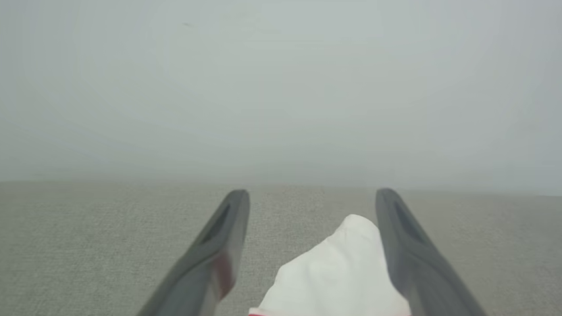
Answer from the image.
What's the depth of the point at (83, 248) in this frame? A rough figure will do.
roughly 0.31 meters
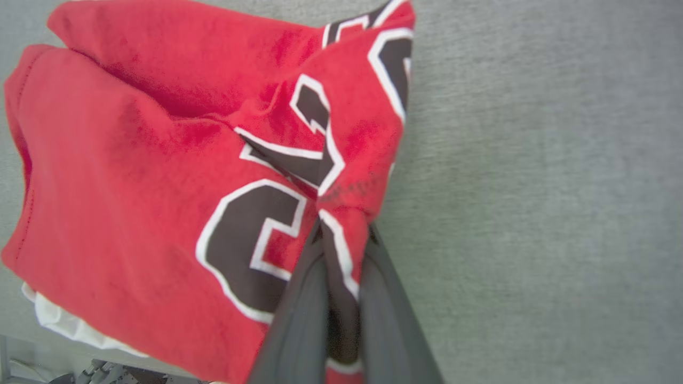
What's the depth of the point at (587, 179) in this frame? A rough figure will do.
roughly 0.10 meters
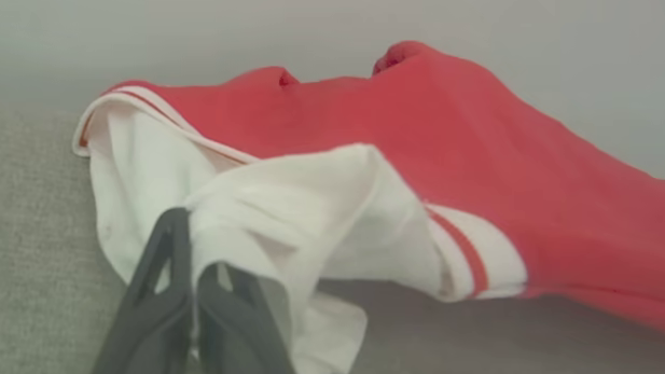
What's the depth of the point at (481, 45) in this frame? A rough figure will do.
roughly 0.36 meters
